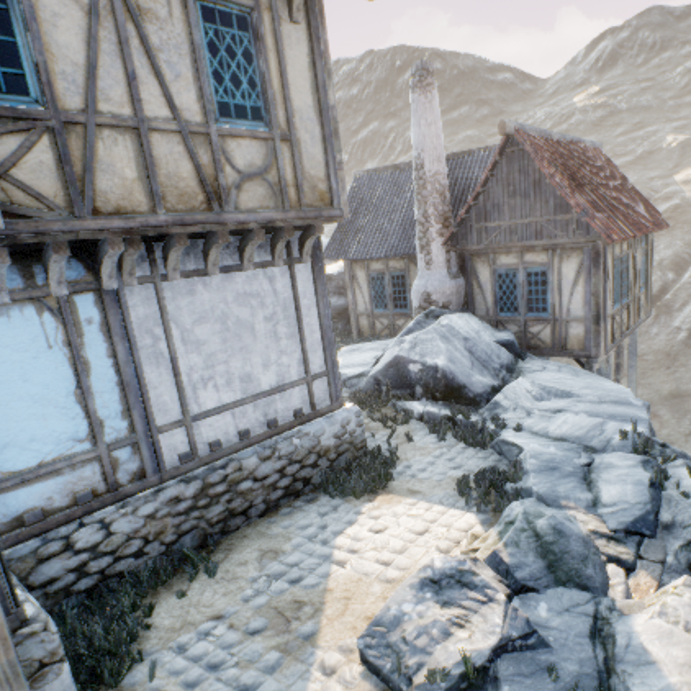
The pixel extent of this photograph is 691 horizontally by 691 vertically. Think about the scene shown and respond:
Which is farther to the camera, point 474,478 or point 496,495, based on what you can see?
point 474,478

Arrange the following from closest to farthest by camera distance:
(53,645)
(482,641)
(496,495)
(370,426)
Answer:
(482,641), (53,645), (496,495), (370,426)

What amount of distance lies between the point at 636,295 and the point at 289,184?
1293cm

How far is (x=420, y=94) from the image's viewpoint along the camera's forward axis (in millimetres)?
14466

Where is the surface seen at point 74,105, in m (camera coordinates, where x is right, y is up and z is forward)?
(-2.49, 2.24, 5.45)

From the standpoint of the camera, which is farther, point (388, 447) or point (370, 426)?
point (370, 426)

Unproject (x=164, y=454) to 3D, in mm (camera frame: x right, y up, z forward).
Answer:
(-2181, -1371, 6809)

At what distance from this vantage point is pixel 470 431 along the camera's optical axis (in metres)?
9.08

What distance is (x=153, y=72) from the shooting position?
5.92 metres

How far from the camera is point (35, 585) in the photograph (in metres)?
5.74

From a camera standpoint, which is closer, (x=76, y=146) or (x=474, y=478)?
(x=76, y=146)

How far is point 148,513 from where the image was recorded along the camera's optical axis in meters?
6.48

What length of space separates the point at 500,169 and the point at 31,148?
11.3 metres

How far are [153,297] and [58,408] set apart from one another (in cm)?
159

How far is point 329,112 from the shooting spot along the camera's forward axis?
7.65 m

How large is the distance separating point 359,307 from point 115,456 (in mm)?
13311

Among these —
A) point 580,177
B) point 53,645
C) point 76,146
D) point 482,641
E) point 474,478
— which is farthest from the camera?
point 580,177

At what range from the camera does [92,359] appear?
6.22 metres

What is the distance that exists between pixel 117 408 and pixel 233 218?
8.48 feet

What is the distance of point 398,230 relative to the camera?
57.3ft

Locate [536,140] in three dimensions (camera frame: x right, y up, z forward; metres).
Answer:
(5.12, 5.42, 13.58)

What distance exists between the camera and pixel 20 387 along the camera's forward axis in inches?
228

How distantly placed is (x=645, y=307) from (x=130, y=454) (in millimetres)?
16445
